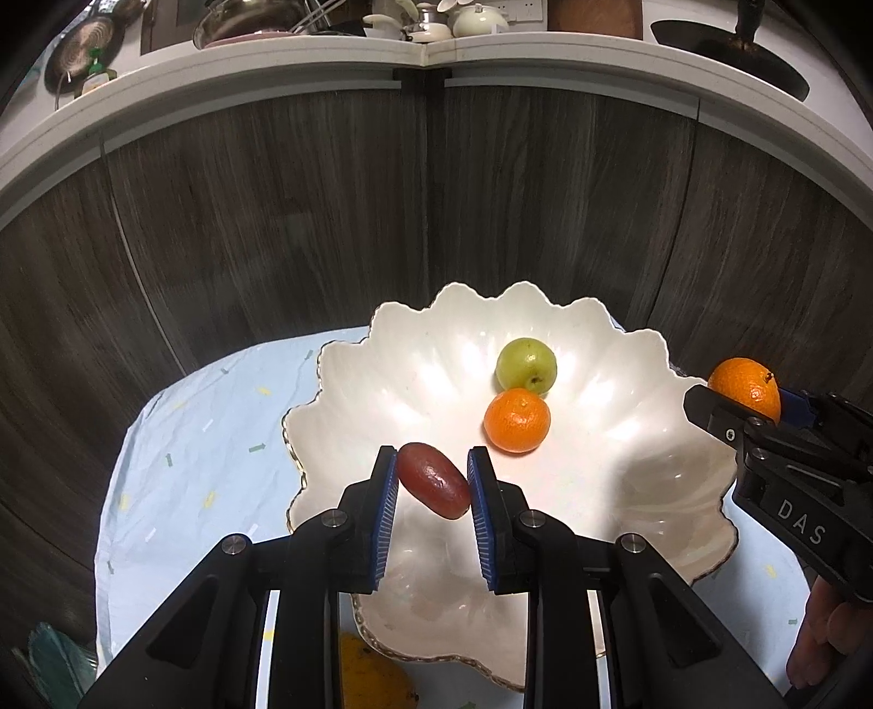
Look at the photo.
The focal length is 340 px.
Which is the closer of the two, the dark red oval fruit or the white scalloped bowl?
The dark red oval fruit.
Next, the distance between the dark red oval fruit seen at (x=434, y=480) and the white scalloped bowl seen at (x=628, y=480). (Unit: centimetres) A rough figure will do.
18 cm.
